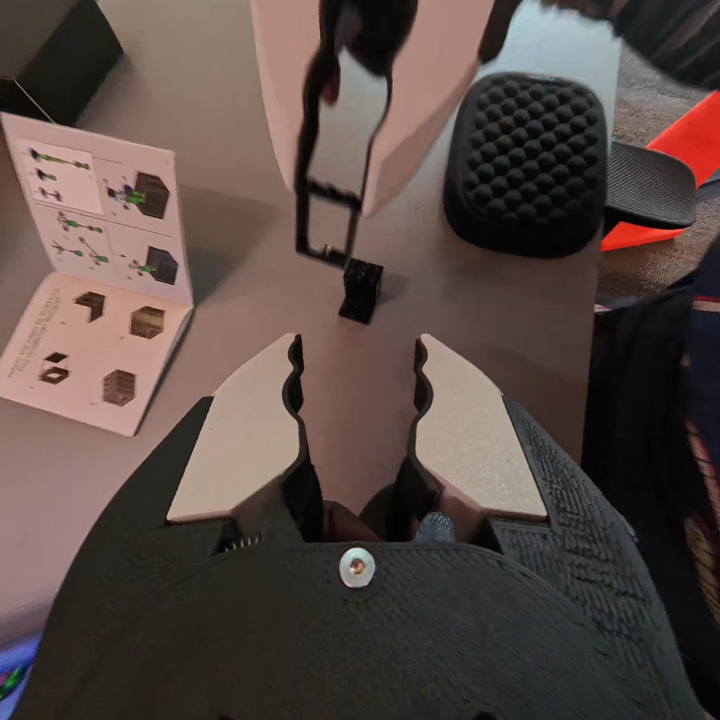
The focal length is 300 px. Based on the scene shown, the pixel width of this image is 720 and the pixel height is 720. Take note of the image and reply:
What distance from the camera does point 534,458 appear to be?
72mm

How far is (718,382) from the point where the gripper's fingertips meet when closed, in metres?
0.164

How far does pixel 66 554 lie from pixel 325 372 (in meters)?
0.198

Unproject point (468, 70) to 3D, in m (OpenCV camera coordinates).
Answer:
(0.033, -0.088, 0.092)

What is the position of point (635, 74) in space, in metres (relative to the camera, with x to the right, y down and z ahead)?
(1.128, -1.171, 1.239)

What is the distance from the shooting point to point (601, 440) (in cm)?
20.7

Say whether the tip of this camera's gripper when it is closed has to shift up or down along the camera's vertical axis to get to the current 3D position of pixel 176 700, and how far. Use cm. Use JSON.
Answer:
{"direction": "down", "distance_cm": 5.2}

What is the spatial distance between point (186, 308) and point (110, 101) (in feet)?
0.825

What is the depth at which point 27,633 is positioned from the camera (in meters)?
0.179

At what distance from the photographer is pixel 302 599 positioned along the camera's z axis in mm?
46

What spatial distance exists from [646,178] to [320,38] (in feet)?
1.427

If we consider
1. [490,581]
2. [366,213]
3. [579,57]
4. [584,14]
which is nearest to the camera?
[490,581]

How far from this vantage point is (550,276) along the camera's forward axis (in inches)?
9.40

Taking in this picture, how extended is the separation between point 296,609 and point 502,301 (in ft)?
0.783

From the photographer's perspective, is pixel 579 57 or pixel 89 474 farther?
pixel 579 57

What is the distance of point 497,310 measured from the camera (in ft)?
0.761

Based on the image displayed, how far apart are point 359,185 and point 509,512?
278mm

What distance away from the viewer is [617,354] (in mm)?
220

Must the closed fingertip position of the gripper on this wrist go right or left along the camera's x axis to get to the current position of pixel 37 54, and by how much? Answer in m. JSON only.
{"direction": "left", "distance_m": 0.268}

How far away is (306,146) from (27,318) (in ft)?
0.890

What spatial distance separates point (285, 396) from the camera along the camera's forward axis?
9.1 cm

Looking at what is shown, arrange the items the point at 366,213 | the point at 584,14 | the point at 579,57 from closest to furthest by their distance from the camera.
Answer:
1. the point at 366,213
2. the point at 584,14
3. the point at 579,57

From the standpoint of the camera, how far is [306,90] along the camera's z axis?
3.87 inches

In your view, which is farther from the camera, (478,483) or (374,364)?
(374,364)

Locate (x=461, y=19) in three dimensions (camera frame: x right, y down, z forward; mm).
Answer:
(29, -99, 88)

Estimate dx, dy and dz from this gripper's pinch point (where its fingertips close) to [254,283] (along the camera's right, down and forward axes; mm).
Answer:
(-84, -51, 98)

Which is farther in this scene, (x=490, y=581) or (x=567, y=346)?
(x=567, y=346)
